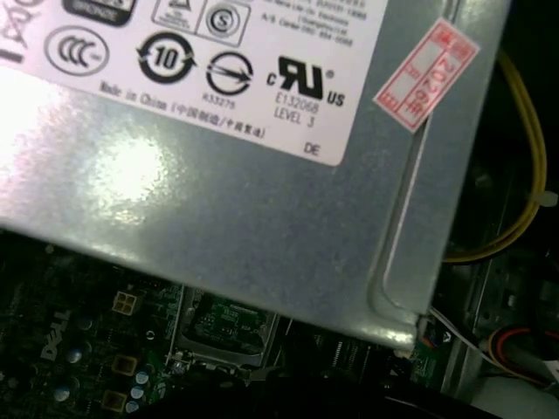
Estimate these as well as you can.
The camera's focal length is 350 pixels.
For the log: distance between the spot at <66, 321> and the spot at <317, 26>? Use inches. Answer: They're about 7.5 inches apart.
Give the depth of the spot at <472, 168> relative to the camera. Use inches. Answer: Approximately 7.9 inches.
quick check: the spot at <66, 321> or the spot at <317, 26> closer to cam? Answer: the spot at <317, 26>
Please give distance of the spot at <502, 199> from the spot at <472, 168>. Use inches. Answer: They're about 1.0 inches apart.
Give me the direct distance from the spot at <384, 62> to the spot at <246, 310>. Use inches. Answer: I get 6.2 inches.
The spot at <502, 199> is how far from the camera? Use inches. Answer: That's 7.8 inches.
